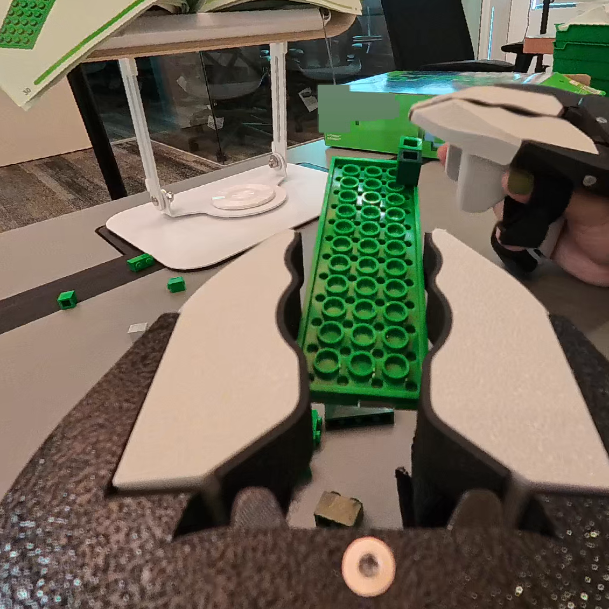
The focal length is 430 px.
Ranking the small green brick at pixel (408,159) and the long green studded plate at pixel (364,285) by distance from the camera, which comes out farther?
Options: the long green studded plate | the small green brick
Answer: the small green brick
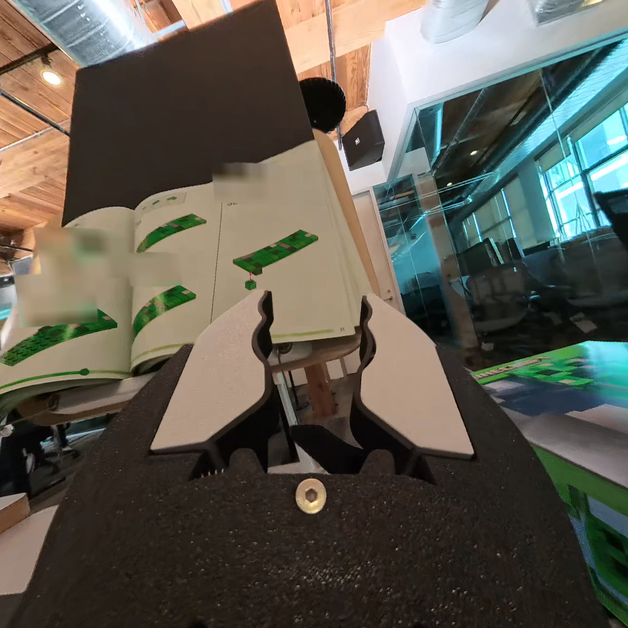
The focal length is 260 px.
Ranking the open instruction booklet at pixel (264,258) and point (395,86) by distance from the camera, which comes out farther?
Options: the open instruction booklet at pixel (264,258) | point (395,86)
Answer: point (395,86)
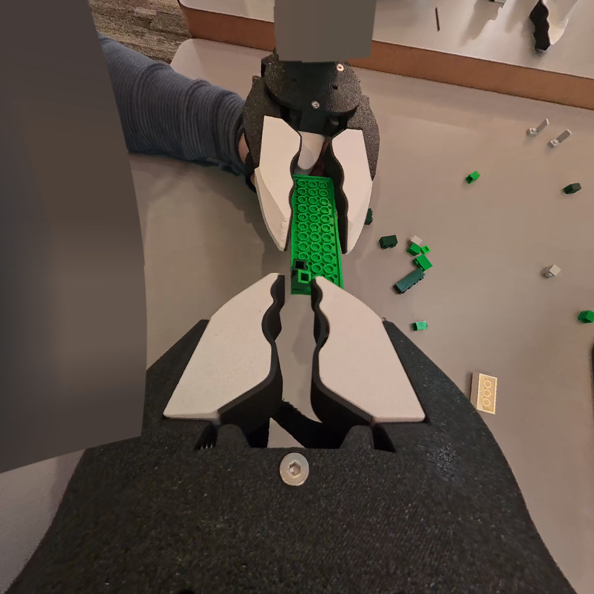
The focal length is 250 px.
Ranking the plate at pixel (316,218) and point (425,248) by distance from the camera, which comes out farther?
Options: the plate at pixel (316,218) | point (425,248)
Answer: point (425,248)
